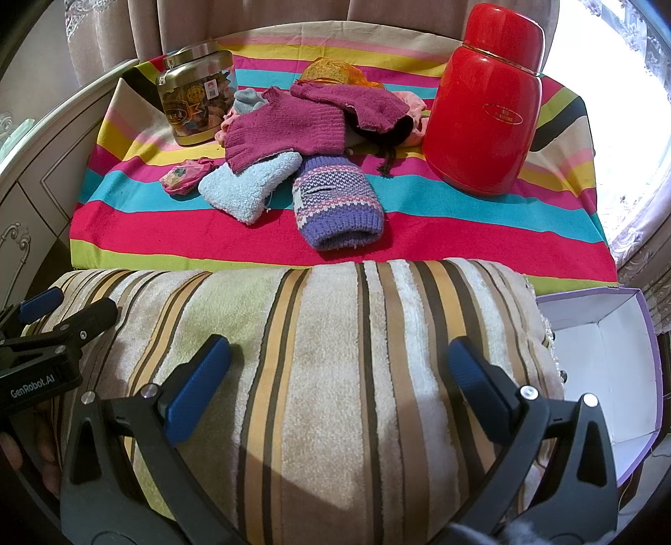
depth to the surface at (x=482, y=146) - 22 cm
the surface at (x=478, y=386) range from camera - 7 cm
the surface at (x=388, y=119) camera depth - 28 cm
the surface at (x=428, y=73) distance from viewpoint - 47 cm
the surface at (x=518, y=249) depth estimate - 22 cm
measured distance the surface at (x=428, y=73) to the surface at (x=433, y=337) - 64 cm
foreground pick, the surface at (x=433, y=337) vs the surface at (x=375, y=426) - the surface at (x=375, y=426)
